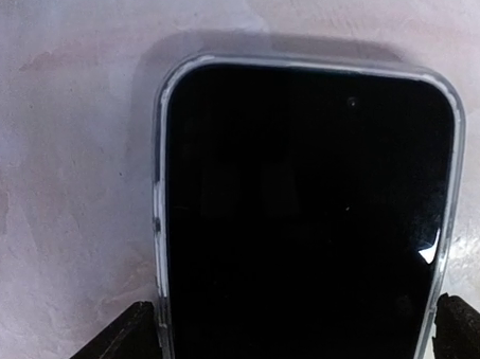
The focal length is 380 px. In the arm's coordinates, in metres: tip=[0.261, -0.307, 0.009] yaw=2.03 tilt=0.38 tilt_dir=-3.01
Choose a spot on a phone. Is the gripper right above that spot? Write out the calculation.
Phone: pixel (305, 189)
Going straight down, the gripper lands at: (295, 322)
Gap right in the picture ≈ 0.003 m
Gap up in the picture ≈ 0.039 m
Picture right, in the arm's axes = (cos(yaw), sin(yaw)) = (cos(2.03), sin(2.03)) = (-0.443, 0.896)
Picture up, in the arm's axes = (-sin(yaw), cos(yaw)) = (-0.896, -0.443)
Move = gap right · picture right + gap up · picture up = 0.003 · (-0.443, 0.896) + 0.039 · (-0.896, -0.443) = (-0.036, -0.015) m
Goal = tip + move = (0.261, -0.307) + (-0.036, -0.015) = (0.225, -0.322) m
Length of the move = √((-0.036)² + (-0.015)²) = 0.039 m
Lined up (within 0.02 m)? 0.039 ≥ 0.02, so no
